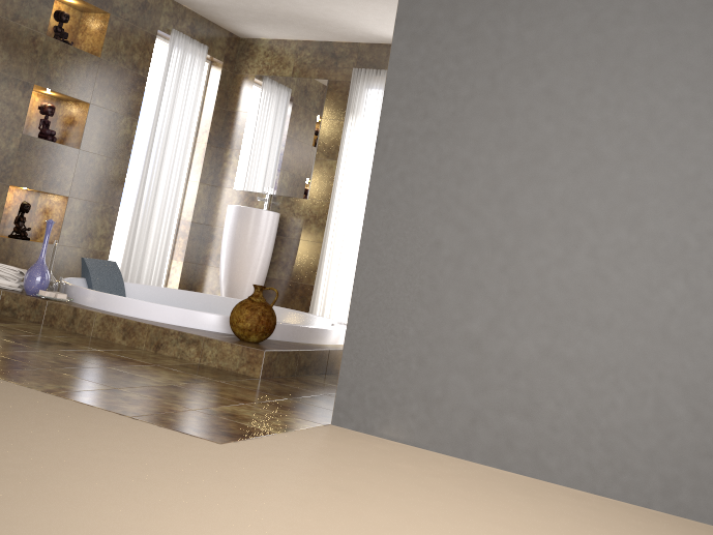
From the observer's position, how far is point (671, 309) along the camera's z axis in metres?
2.93

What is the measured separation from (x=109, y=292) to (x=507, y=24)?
360 cm

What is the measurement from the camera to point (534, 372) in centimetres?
309

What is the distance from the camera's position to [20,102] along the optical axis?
6.02 meters

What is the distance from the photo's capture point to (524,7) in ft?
10.4

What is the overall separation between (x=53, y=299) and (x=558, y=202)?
2.88 metres

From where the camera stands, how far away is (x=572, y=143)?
3.08m

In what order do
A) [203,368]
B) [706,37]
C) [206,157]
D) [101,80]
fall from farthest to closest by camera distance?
[206,157], [101,80], [203,368], [706,37]

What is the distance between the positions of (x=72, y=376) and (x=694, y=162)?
2304 mm

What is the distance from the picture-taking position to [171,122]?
24.5ft

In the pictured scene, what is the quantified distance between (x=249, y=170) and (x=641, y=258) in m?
5.51

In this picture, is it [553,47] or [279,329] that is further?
[279,329]

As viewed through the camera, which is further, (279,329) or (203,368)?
(279,329)

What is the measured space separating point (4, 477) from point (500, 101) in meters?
2.01

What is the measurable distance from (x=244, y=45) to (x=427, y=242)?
18.0ft

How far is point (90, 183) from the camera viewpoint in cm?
680

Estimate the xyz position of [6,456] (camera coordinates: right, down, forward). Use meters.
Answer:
(-0.81, 0.42, 2.18)

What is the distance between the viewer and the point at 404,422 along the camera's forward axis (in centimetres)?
327

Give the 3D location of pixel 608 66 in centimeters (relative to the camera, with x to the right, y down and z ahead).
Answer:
(87, -69, 304)

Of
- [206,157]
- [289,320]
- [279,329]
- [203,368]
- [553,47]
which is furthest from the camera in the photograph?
[206,157]

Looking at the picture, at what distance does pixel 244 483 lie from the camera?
2.34m

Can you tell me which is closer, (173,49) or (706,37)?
(706,37)

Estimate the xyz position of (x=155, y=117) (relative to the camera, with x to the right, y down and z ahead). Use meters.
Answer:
(-1.66, -1.22, 7.28)
